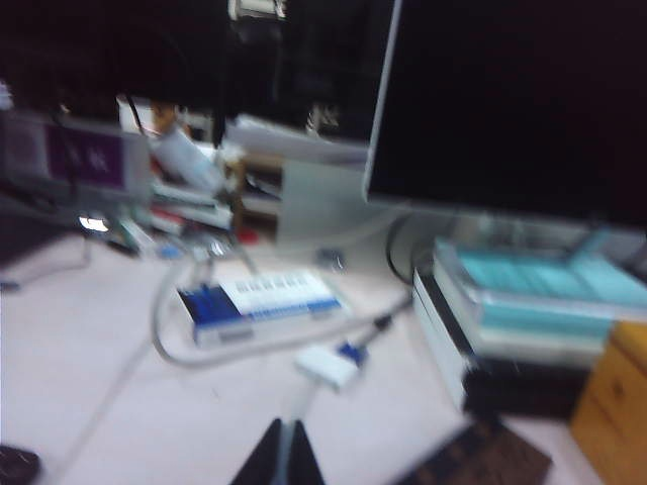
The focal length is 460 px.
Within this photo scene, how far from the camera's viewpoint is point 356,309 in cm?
63.1

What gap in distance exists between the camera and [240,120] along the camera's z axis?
2.718 feet

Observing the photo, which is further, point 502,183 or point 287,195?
point 287,195

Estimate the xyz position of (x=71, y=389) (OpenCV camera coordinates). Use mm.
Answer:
(-238, 133, 421)

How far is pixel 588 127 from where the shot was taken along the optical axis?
472 millimetres

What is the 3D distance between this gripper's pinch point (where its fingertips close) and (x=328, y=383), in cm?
39.3

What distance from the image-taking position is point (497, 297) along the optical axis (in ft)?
1.62

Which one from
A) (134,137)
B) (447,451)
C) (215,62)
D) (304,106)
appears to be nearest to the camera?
(447,451)

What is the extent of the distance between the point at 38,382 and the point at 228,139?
50.9 cm

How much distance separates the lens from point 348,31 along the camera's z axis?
0.78m

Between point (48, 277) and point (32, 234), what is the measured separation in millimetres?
117

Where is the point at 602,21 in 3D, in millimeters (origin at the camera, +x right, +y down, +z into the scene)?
(255, -210, 433)

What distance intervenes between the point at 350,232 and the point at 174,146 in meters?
0.34

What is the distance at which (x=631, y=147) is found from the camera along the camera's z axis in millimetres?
482

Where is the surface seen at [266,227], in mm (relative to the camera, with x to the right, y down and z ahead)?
(-120, -29, 839)

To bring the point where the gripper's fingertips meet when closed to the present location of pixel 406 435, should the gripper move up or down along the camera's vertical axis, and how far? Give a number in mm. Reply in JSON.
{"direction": "down", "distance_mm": 142}

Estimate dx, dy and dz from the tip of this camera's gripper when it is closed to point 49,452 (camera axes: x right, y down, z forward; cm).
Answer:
(-21.2, 12.6, 26.5)

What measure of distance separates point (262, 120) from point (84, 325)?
0.48 m

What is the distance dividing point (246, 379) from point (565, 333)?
342 mm

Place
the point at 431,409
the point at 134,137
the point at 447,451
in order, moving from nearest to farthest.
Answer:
1. the point at 447,451
2. the point at 431,409
3. the point at 134,137

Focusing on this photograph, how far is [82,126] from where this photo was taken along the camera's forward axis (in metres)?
0.66

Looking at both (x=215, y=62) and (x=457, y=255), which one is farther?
(x=215, y=62)

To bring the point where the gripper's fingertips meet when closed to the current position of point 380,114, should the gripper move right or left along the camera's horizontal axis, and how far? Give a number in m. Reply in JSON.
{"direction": "right", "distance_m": 0.057}

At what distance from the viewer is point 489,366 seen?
0.47 m

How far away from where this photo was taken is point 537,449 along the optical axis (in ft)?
1.30

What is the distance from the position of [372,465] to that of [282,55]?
658 mm

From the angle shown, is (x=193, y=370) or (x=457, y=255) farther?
(x=457, y=255)
